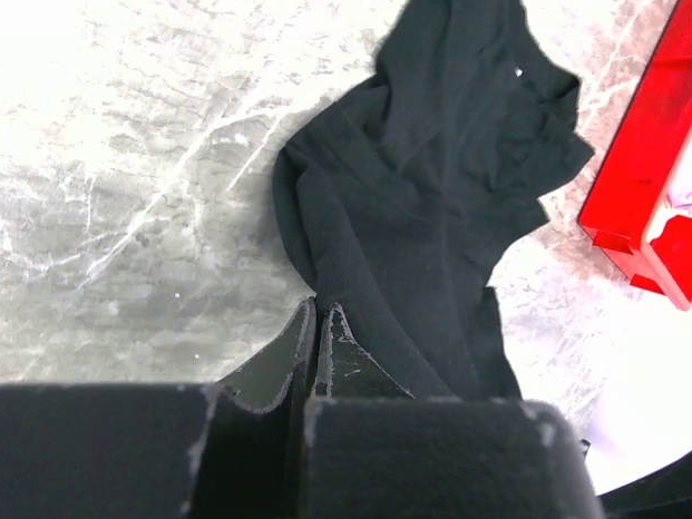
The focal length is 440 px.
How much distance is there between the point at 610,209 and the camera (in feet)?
1.603

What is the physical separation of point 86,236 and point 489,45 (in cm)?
31.9

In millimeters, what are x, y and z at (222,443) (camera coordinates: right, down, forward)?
(-12, 18, 41)

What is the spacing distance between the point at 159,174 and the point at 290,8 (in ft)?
0.397

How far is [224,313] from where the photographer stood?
278 mm

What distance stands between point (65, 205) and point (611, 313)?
0.713 meters

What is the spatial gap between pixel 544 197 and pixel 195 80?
0.372 metres

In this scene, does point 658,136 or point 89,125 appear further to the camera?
point 658,136

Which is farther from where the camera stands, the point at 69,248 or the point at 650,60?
the point at 650,60

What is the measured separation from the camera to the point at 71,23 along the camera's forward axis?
0.632 ft

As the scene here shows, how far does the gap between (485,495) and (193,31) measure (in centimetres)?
25.1

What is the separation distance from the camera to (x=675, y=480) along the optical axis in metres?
0.232

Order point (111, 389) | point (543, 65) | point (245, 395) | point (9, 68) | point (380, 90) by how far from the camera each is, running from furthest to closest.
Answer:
point (543, 65) > point (380, 90) > point (9, 68) > point (245, 395) > point (111, 389)

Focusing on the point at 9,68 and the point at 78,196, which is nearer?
the point at 9,68

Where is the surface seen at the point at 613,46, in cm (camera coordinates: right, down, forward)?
(28.4, -22.6, 46.2)

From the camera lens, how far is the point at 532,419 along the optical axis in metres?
0.033

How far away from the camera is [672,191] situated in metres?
0.551

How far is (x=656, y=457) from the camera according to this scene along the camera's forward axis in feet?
2.268

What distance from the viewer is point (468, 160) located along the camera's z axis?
36.1cm

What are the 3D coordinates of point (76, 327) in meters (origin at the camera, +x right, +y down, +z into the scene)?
(-0.143, 0.037, 0.228)

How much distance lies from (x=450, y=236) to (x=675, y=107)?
323mm

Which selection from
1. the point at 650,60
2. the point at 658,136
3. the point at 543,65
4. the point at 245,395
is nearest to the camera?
the point at 245,395

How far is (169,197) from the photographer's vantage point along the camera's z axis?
238mm
